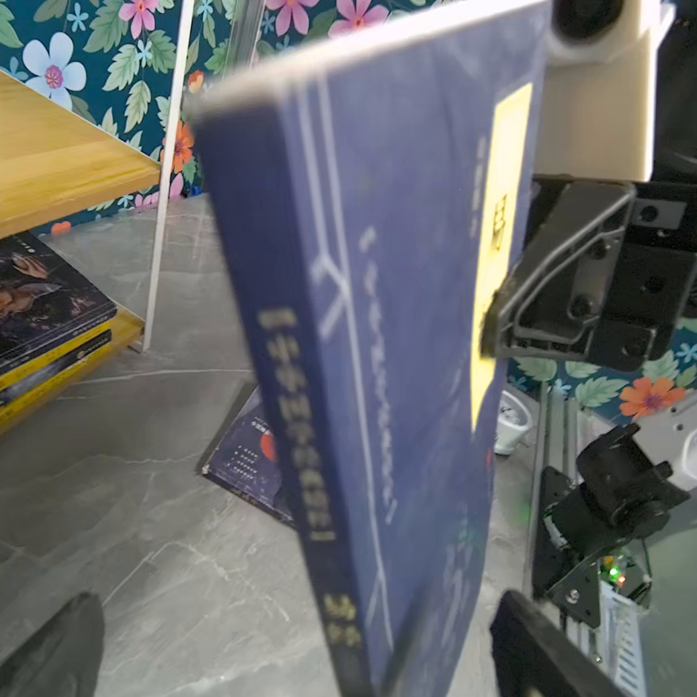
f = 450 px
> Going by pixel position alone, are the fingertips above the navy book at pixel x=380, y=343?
No
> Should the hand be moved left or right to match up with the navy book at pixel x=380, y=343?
Right
